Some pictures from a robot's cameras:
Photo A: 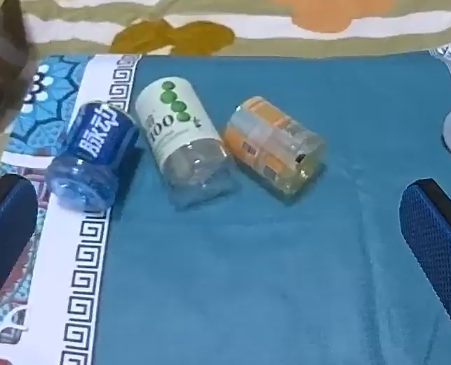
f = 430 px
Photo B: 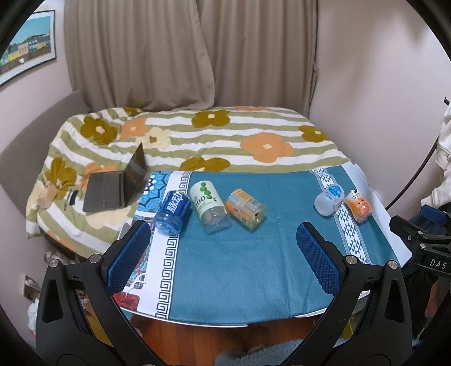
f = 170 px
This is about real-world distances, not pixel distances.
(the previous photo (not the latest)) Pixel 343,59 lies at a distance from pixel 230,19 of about thirty-eight centimetres.
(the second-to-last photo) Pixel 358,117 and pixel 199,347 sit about twenty-eight centimetres from each other.
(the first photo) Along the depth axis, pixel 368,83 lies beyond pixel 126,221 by nine centimetres.
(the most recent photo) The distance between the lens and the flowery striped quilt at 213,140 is ninety-nine centimetres.
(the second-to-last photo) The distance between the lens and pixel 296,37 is seventy-seven centimetres.
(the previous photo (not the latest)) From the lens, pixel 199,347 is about thirty-two centimetres away.
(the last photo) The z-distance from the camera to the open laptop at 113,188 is seventy-two centimetres.
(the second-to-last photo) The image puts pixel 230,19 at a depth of eighty centimetres.
